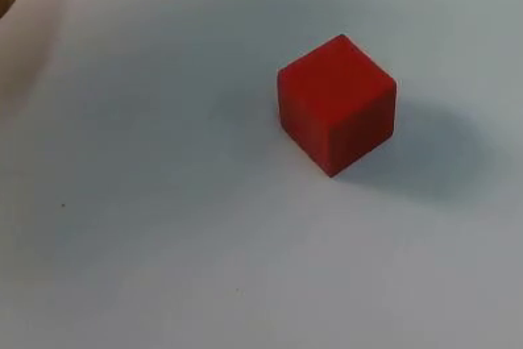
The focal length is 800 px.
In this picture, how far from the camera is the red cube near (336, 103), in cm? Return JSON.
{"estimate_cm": 44.2}
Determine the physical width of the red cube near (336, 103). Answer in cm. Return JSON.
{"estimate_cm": 7.1}
